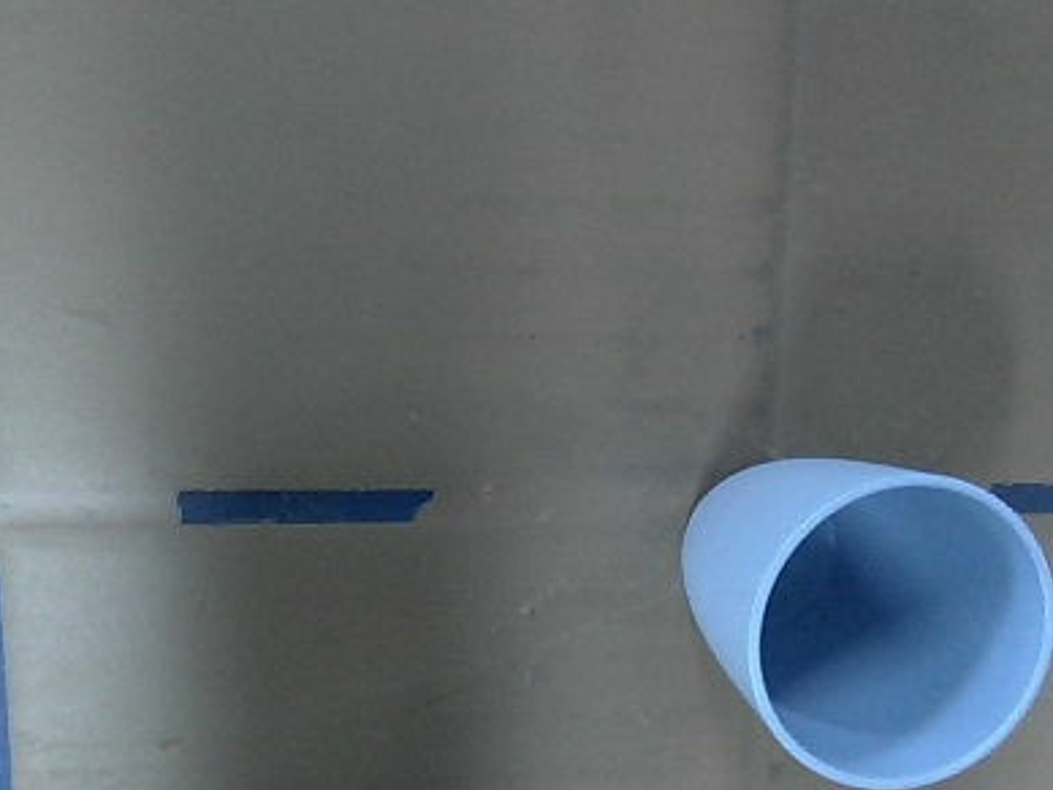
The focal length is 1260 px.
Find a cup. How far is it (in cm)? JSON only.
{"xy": [872, 601], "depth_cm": 38.8}
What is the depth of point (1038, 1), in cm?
38.3
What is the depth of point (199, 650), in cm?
37.9
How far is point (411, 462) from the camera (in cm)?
37.8
